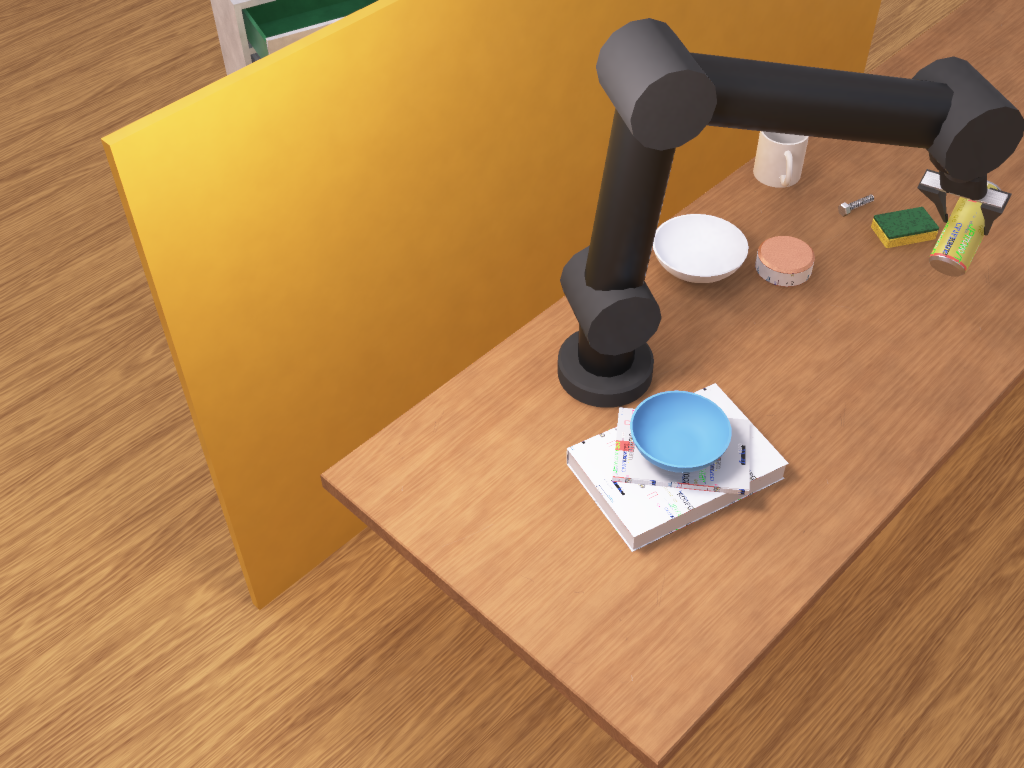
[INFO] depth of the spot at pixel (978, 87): 1.35 m
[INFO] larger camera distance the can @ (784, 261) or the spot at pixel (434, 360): the spot at pixel (434, 360)
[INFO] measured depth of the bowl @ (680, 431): 1.50 m
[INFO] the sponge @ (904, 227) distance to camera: 1.81 m
